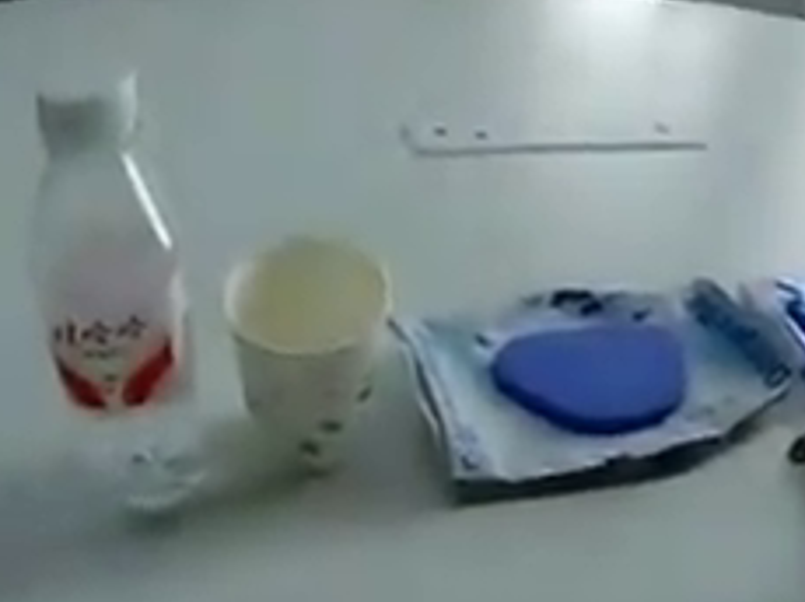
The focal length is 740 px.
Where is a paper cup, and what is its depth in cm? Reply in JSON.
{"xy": [306, 302], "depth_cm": 31.3}
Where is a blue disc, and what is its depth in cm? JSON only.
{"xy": [593, 379], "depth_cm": 37.4}
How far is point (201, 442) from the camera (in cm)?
31.4
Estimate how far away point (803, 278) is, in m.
0.515
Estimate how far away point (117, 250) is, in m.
0.209
